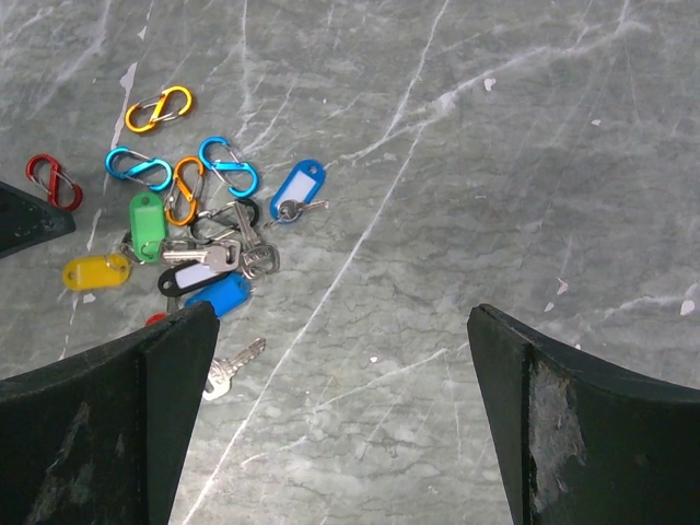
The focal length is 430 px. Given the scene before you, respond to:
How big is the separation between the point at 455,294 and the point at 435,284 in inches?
0.56

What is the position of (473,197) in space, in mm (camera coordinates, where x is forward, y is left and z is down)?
(289, -77, -42)

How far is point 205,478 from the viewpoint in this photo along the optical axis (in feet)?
0.91

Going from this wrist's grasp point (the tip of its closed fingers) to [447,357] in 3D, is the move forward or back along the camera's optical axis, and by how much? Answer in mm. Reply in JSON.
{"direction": "forward", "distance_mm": 127}

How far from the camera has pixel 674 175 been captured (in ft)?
0.93

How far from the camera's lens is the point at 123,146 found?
1.019 ft

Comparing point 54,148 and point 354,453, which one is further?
point 54,148

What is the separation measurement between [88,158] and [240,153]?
0.11m

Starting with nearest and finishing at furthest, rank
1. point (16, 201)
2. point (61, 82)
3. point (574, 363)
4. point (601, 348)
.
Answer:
point (574, 363)
point (16, 201)
point (601, 348)
point (61, 82)

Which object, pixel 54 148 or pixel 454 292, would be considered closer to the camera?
pixel 454 292

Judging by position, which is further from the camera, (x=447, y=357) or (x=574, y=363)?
(x=447, y=357)

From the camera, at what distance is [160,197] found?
302 millimetres

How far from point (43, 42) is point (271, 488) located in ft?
1.21

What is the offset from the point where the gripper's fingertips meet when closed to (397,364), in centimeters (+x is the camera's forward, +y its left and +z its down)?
(12.8, -2.9, 5.1)

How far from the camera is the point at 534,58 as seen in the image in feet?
0.98

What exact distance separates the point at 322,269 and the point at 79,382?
0.21 m

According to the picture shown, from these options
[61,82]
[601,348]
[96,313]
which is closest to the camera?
[601,348]

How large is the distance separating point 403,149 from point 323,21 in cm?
11.5

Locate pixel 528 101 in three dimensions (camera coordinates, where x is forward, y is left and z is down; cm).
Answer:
(29.5, -11.8, -10.9)

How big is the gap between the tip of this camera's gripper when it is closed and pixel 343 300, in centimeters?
13.7

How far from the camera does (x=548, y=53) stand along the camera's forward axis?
298 mm

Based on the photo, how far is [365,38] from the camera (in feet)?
1.01

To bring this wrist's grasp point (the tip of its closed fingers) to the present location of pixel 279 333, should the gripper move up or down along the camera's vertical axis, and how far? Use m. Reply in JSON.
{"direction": "down", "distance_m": 0.032}

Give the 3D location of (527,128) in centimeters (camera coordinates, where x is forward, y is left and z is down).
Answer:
(29.2, -11.6, -8.9)

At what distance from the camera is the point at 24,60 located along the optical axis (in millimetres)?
325

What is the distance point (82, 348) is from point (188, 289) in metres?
0.09

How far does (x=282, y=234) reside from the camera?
29.4cm
